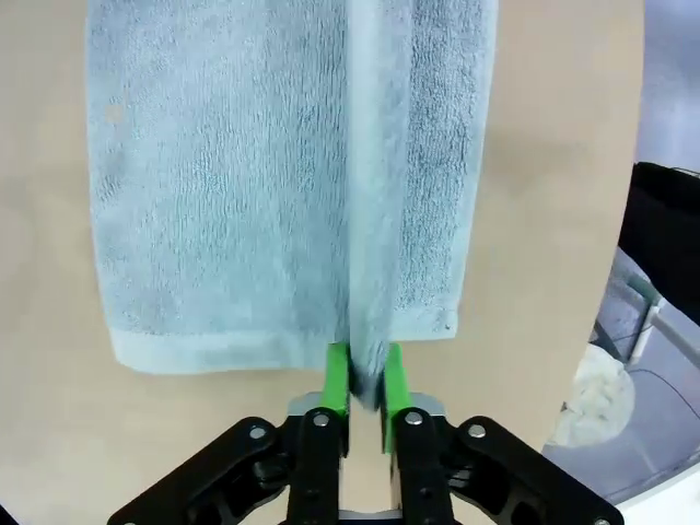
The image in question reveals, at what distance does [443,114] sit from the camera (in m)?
0.154

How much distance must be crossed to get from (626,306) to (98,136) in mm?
1742

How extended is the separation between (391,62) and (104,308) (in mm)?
179

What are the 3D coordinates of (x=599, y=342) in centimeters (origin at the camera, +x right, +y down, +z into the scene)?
(70.8, 20.6, 96.2)

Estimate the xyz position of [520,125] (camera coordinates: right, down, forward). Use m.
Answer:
(0.077, -0.066, 0.161)

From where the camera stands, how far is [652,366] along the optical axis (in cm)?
153.0

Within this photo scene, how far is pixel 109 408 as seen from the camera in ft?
0.693

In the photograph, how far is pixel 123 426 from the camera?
0.218 m

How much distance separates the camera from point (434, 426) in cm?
10.6

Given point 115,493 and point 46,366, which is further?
point 115,493

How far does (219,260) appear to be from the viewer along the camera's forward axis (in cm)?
17.3

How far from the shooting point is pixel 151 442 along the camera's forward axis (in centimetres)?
22.6

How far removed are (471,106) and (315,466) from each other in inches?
5.81

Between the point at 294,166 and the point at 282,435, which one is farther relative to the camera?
the point at 294,166

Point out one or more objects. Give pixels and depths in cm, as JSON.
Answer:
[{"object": "towel", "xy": [220, 176], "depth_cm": 15.8}]

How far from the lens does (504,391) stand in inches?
9.07

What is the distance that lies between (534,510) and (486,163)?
14.2 centimetres
